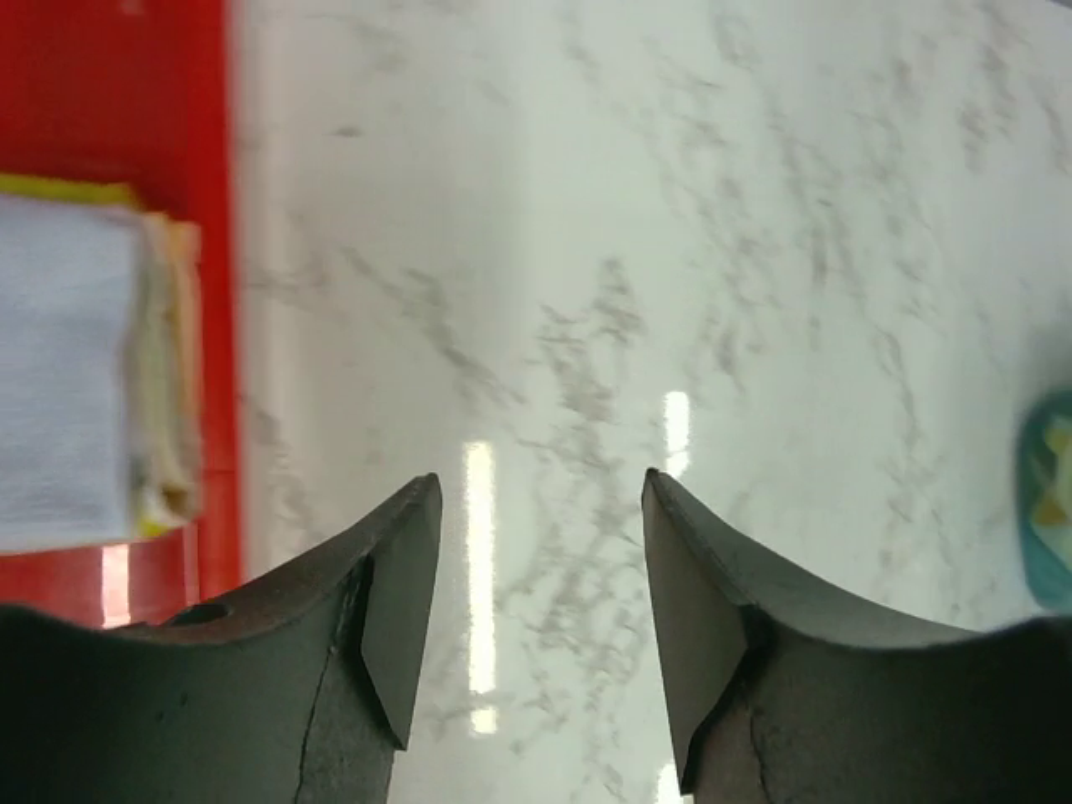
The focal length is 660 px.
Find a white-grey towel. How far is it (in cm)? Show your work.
Location: (69, 258)
Edge pixels: (72, 205), (72, 545)
Span in pixels = 545 − 205 = 340 px
Actual span ≈ 11.5 cm
Depth = focal length × actual span ÷ span in pixels = 660 × 11.5 ÷ 340 = 22.3 cm
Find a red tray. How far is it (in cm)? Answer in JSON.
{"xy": [113, 84], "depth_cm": 26.3}
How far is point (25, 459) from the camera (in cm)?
21.5
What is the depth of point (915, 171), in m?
0.455
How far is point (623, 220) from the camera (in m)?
0.365
